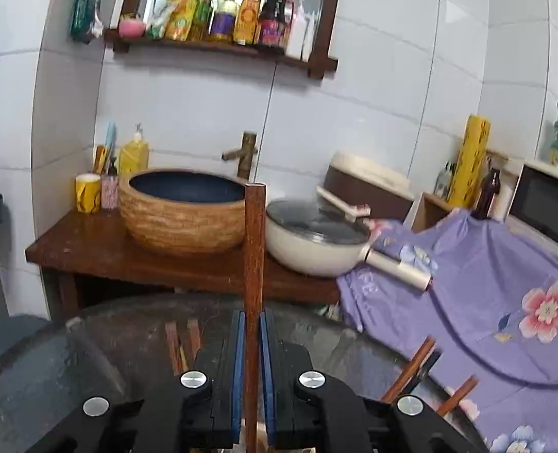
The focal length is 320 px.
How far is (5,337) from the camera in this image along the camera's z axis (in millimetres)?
575

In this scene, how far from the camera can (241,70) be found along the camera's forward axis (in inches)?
37.41

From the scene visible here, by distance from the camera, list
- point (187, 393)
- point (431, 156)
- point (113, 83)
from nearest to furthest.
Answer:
point (187, 393) → point (113, 83) → point (431, 156)

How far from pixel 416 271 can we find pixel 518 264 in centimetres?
35.1

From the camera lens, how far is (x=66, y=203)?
79.6 cm

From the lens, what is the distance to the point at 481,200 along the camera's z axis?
0.911 m

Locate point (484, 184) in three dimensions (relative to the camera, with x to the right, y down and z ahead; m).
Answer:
(0.702, -0.149, 0.909)

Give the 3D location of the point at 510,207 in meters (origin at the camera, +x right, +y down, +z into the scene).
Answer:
(0.778, -0.070, 0.851)

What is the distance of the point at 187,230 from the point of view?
671mm

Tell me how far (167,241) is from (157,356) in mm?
311

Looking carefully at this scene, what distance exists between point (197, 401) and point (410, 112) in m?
1.244

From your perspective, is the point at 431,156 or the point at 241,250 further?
the point at 431,156

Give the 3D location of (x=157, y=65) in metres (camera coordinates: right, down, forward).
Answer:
(-0.392, -0.541, 0.895)

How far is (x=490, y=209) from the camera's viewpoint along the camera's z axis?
2.949 feet

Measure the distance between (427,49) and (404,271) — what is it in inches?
35.14

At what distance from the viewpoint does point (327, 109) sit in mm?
1042

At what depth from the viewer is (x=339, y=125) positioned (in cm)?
106.8

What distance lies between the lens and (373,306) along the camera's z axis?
0.750 m

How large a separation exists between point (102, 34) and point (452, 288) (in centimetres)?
130.7

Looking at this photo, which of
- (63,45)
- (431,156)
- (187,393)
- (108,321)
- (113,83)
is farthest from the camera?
(431,156)

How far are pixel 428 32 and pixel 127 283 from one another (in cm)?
136.3

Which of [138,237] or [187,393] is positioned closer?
[187,393]

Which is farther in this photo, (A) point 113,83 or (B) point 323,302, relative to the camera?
(A) point 113,83
